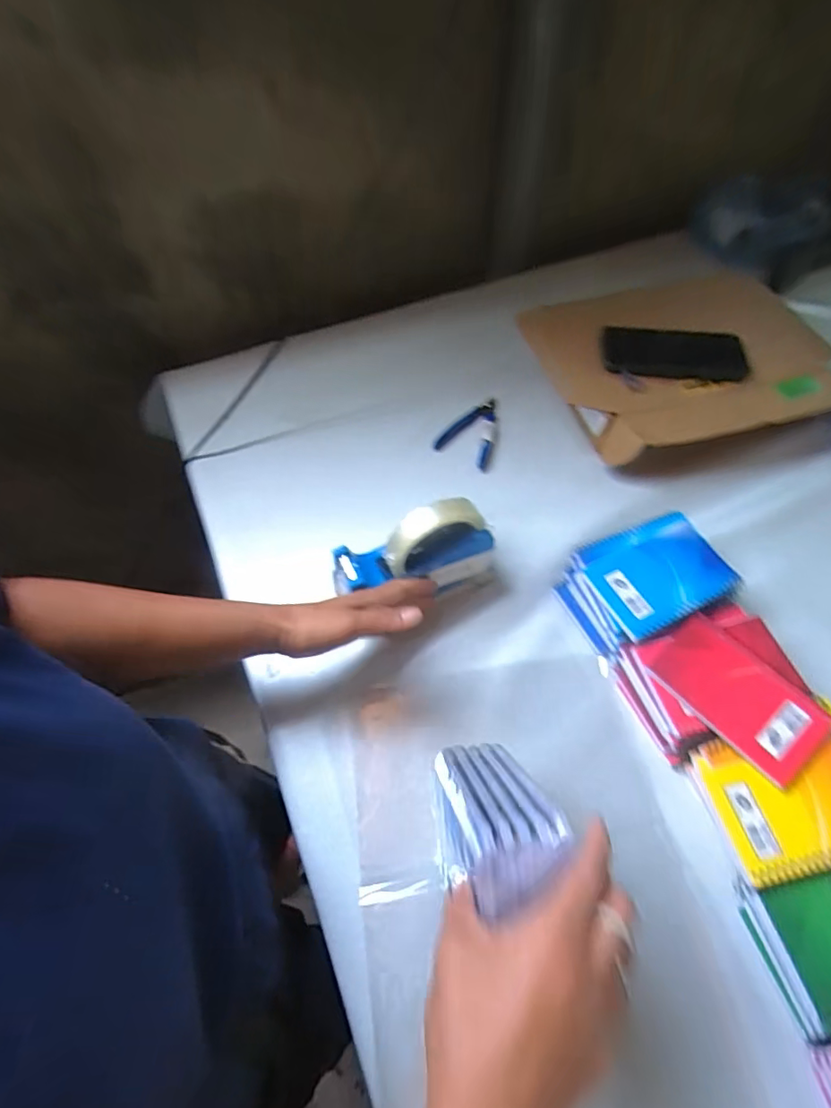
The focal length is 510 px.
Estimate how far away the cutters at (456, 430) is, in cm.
66.0
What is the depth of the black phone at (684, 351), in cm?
63.7
